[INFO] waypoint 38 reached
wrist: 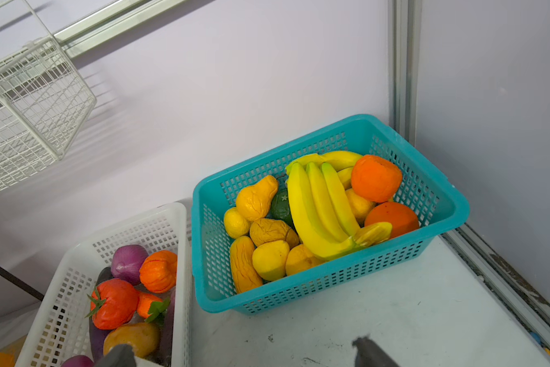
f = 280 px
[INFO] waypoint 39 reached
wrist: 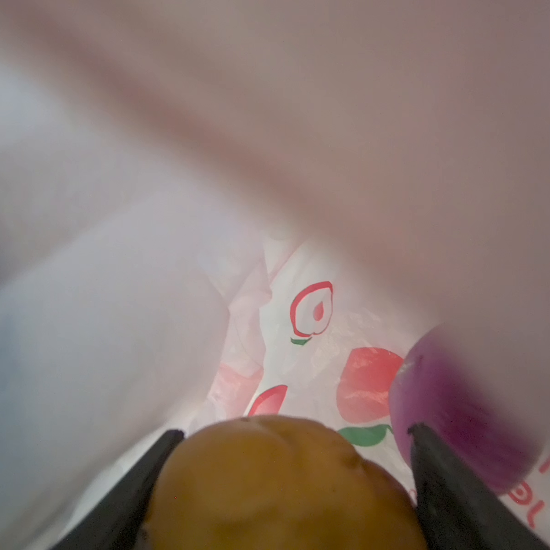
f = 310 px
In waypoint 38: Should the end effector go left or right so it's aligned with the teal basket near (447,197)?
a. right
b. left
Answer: a. right
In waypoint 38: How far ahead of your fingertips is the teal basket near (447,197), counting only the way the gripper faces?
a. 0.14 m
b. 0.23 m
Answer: b. 0.23 m
